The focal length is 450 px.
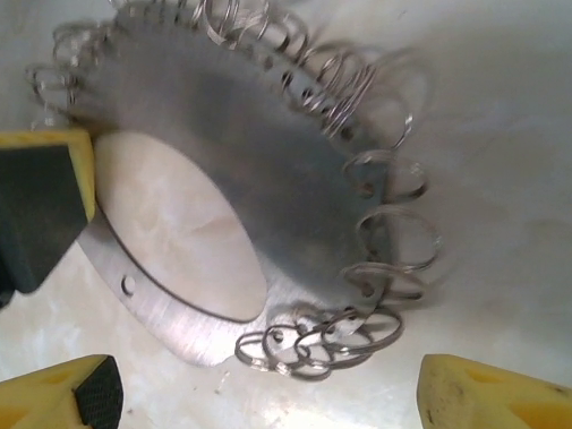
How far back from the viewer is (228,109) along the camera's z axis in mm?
159

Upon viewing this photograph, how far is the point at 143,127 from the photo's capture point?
182 millimetres

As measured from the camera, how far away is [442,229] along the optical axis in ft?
0.40

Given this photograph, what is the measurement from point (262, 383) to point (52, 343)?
12.5cm

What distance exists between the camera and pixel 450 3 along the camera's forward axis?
0.12 m

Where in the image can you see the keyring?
(244, 136)

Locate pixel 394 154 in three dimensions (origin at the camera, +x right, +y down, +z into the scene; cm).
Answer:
(3.1, -1.7, 12.8)

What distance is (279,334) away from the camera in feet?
0.48

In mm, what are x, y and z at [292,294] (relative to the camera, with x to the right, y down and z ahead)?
(2, 26, 144)

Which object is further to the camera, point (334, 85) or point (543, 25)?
point (334, 85)

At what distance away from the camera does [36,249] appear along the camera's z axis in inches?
6.26

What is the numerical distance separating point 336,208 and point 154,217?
8.0 cm

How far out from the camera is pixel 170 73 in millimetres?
174

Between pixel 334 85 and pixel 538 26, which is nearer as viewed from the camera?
pixel 538 26

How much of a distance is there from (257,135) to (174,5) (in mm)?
69

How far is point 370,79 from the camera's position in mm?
132

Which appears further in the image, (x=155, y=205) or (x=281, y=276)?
(x=155, y=205)

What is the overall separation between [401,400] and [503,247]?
0.05 m
